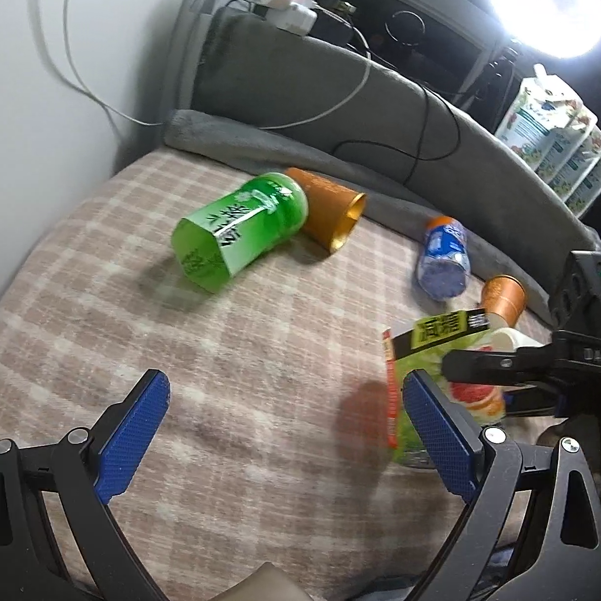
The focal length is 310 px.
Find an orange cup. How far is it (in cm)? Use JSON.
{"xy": [334, 204], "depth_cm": 28.1}
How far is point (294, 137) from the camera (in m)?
0.394
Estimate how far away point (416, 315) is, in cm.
31.5
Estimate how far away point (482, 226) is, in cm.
42.3
